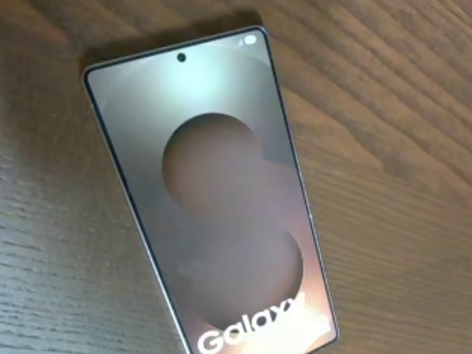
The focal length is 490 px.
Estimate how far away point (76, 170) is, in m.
0.192
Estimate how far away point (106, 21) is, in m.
0.185
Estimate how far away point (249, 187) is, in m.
0.220
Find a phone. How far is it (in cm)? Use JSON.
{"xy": [186, 97], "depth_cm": 19.7}
